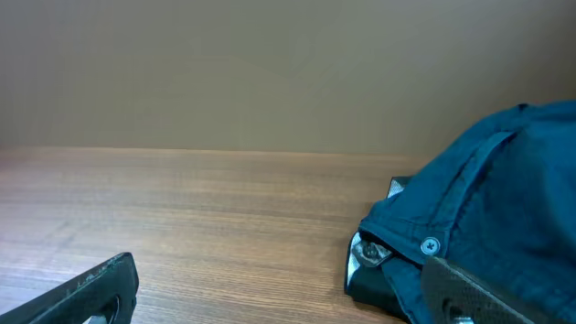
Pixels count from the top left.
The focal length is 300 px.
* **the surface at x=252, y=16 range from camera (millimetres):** 523
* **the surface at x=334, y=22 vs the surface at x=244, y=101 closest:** surface at x=334, y=22
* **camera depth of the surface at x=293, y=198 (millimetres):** 475
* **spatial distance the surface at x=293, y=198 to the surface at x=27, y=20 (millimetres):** 649
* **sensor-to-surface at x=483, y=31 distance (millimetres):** 481
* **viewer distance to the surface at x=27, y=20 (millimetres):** 593
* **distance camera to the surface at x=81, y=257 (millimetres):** 372
